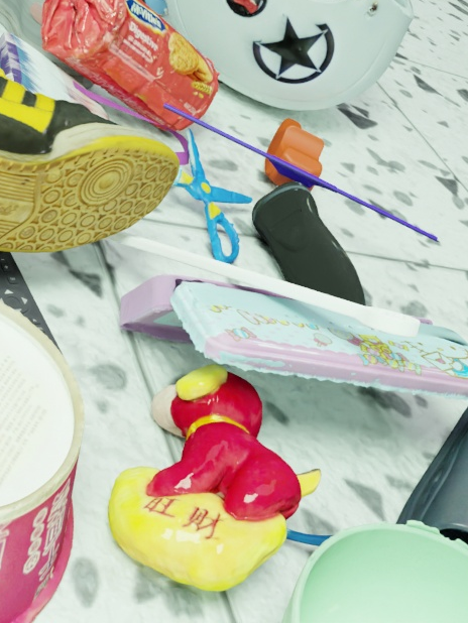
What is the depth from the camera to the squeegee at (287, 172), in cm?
82.6
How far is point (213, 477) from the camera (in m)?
0.447
